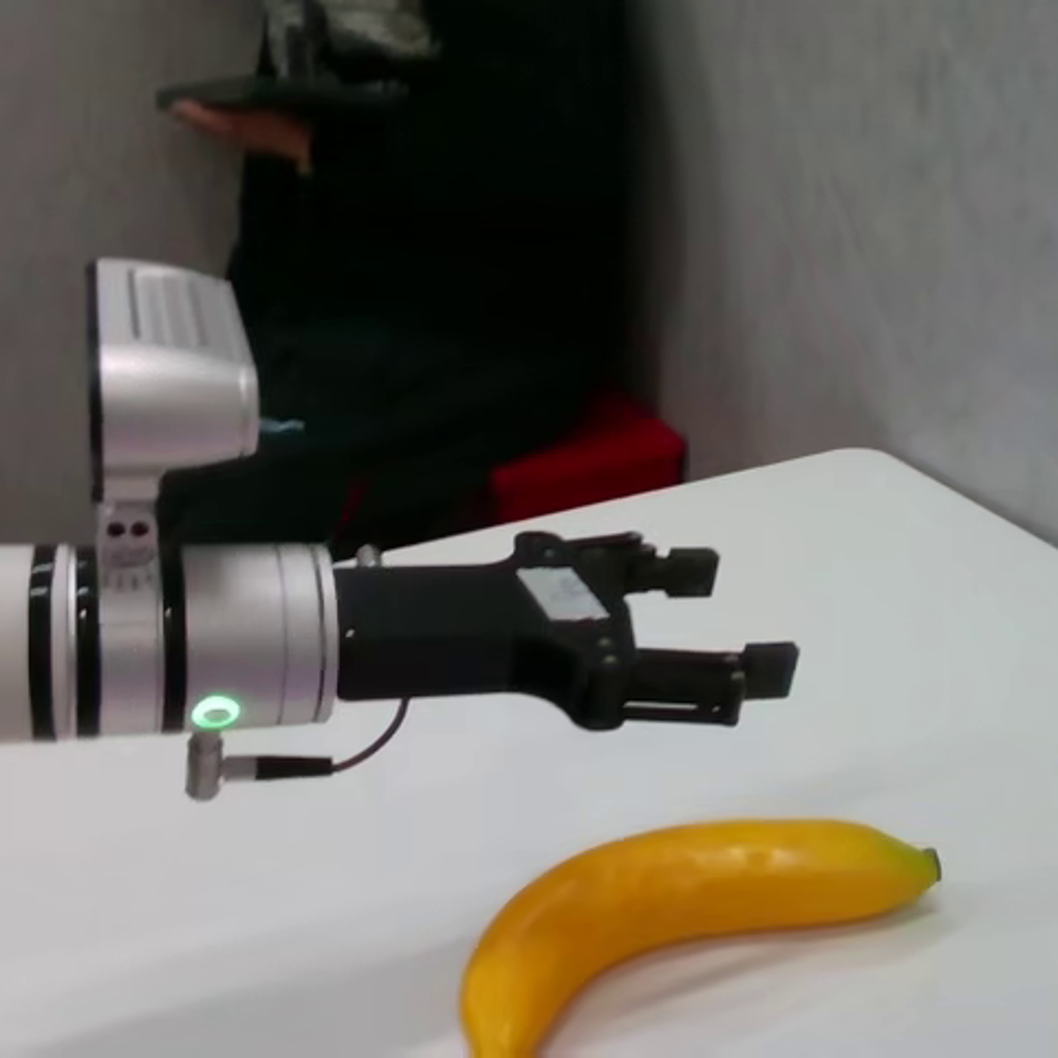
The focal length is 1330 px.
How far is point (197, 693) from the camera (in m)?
0.38
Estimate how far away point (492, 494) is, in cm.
126.8
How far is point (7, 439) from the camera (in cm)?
129.7
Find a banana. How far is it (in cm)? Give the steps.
Location: (686, 909)
Endpoints: (459, 994), (873, 829)
Size in pixels = √((873 - 459)² + (994 - 829)²) = 446 px
Physical size ≈ 17.0 cm
Distance from the camera = focal length · physical size / size in pixels = 1330 · 17.0 / 446 = 50.7 cm
